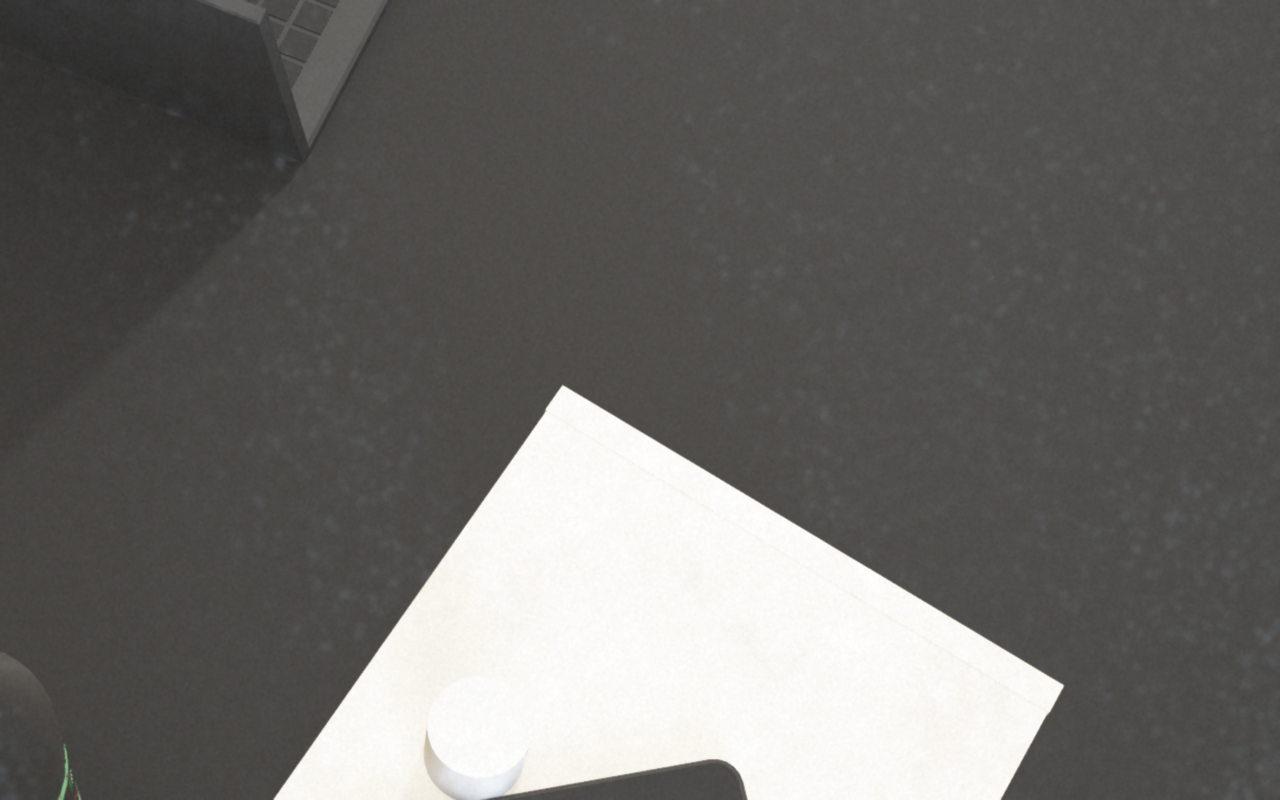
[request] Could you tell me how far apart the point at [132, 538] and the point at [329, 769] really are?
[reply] ~13.4 inches
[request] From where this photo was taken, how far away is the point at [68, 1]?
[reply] ~43.6 inches
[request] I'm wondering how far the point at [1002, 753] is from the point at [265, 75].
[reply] ~18.8 inches
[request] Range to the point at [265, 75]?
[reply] ~43.2 inches
